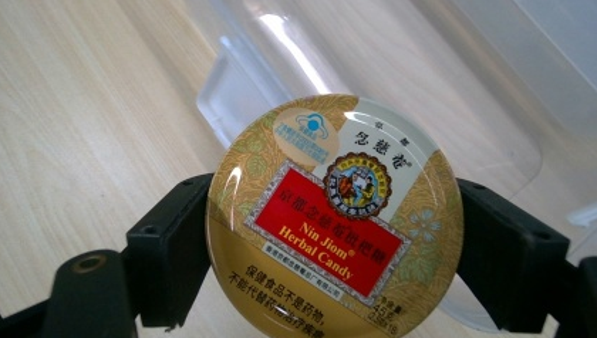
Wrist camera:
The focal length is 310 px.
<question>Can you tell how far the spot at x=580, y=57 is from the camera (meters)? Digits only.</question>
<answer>0.283</answer>
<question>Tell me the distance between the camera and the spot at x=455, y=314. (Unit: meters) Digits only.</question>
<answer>0.231</answer>
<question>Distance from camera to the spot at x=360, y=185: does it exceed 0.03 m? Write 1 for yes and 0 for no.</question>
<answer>1</answer>
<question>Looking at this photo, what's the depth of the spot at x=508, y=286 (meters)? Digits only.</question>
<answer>0.070</answer>
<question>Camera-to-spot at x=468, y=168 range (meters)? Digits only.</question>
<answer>0.255</answer>
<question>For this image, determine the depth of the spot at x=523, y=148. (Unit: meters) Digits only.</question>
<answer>0.262</answer>
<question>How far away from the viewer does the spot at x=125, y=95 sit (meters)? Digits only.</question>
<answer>0.244</answer>
